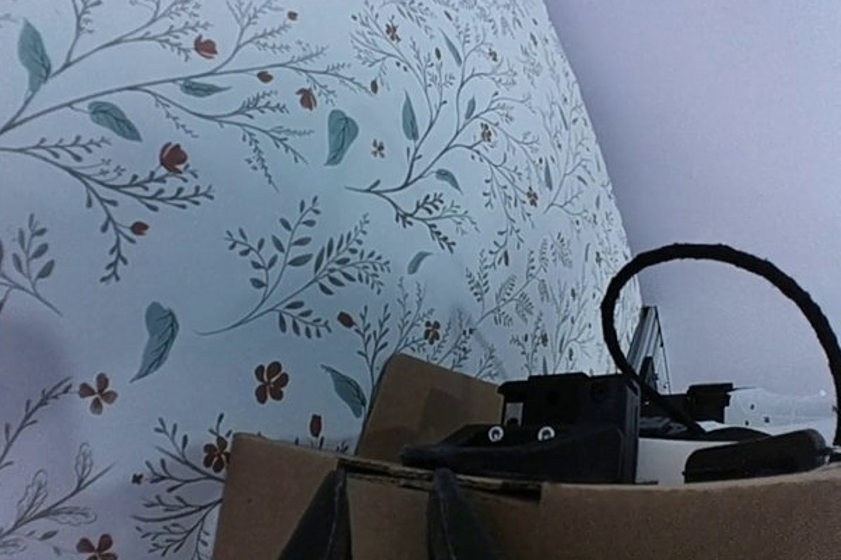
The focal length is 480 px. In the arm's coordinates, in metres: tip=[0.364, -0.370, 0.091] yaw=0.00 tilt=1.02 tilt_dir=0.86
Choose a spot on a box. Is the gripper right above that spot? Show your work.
Box: at (566, 532)
Where the gripper would land: (203, 438)
Error right in the picture ≈ 0.009 m
Error up in the picture ≈ -0.005 m
Picture right, in the arm's axes = (cos(yaw), sin(yaw)) = (cos(0.00), sin(0.00)) = (1.000, 0.000)
Picture up, in the arm's axes = (-sin(yaw), cos(yaw)) = (0.000, 1.000)
Move = error right · picture right + error up · picture up = 0.009 · (1.000, 0.000) + (-0.005) · (0.000, 1.000) = (0.009, -0.005) m
Target = tip + move = (0.364, -0.370) + (0.009, -0.005) = (0.373, -0.375) m
Length of the move = √(0.009² + (-0.005)²) = 0.010 m
Lined up (within 0.02 m)? 0.010 < 0.02, so yes
